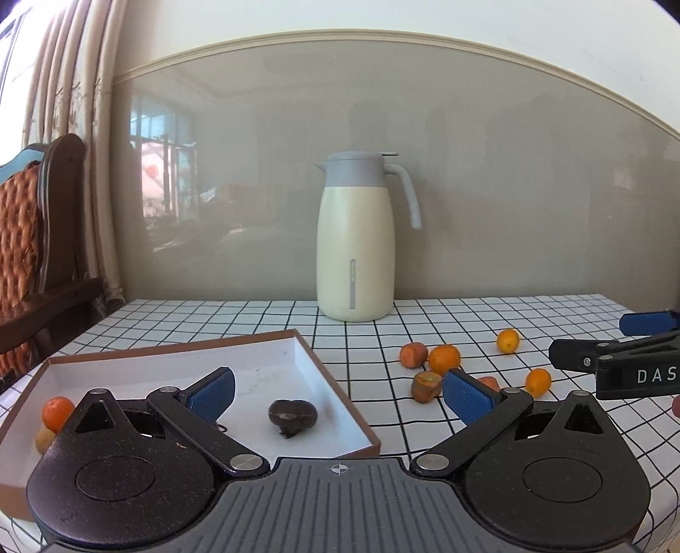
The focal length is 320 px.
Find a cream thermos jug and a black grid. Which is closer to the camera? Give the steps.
Cream thermos jug: pixel (355, 233), depth ≈ 47.5 cm
Black grid: pixel (360, 354), depth ≈ 41.6 cm
Compare the depths: 41.6 < 47.5
Answer: black grid
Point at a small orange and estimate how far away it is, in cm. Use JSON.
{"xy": [445, 357], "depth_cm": 34.7}
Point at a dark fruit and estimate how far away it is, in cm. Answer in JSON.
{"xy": [293, 415], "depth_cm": 25.2}
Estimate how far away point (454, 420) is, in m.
0.279
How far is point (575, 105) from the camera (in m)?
0.511
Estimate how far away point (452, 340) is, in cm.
44.6
